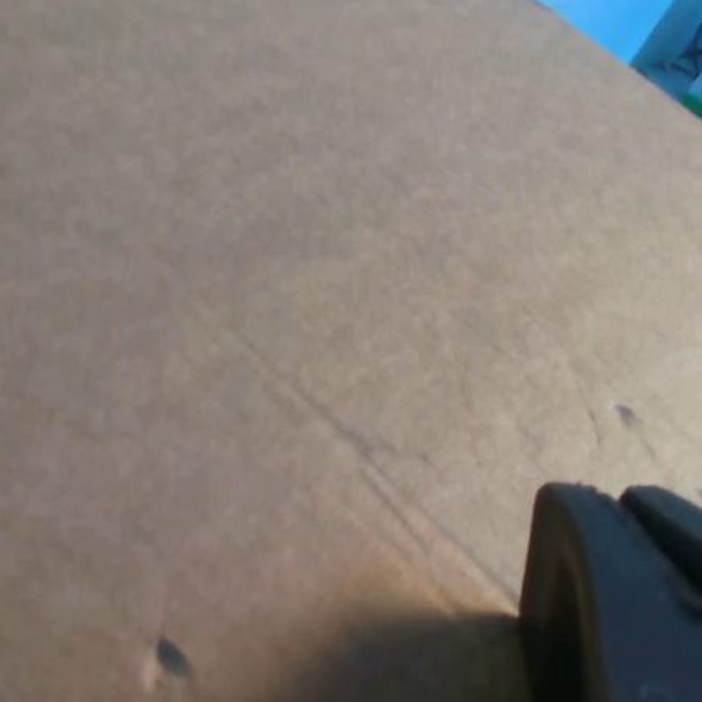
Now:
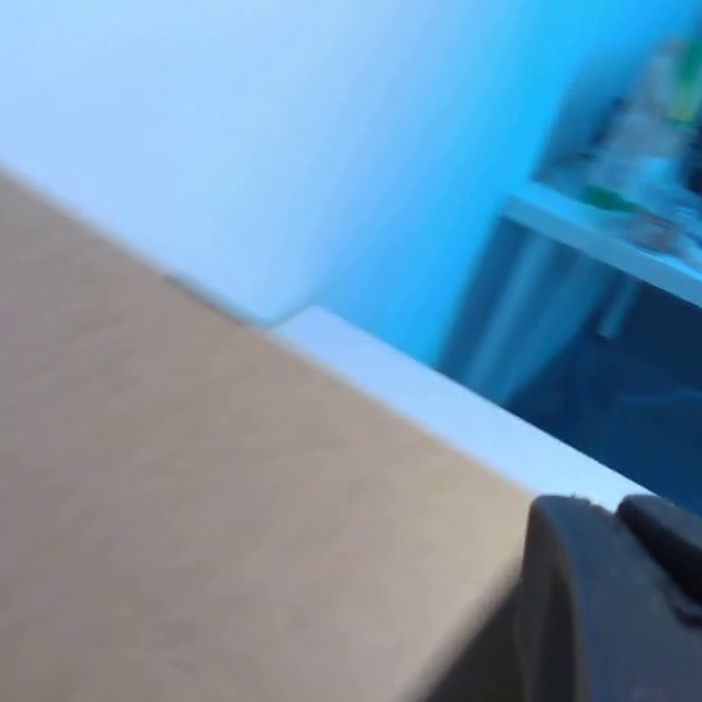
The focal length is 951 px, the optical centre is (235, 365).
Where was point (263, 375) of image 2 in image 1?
[588, 76]
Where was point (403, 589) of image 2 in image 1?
out of view
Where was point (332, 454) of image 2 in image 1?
[699, 192]
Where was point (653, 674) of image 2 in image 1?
on the gripper
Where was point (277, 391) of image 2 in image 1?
[610, 99]
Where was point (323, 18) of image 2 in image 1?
out of view
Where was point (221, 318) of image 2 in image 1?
out of view
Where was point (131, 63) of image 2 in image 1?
out of view
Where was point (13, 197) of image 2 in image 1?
out of view
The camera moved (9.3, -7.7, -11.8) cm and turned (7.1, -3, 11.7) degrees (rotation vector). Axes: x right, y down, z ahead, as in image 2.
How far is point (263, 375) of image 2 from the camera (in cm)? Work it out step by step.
In image 1: (588, 76)
Lens distortion: small
Corrected for the turn = (588, 76) rotated by (-7.1, 3, -11.7) degrees = (579, 127)
Parallax in x = 579 - 263 = 316 px
Pixels from centre = 579 - 235 = 344 px
Depth = (focal length * move right - pixels from centre * move ahead) / parallax = (951 * 9.3 - 344 * (-11.8)) / 316 = (8844.3 - (-4059.2)) / 316 = 12903.5 / 316 = 40.8 cm
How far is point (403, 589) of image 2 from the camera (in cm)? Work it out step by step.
In image 1: out of view, so can't triangulate
Depth by eye: about 33.4 cm
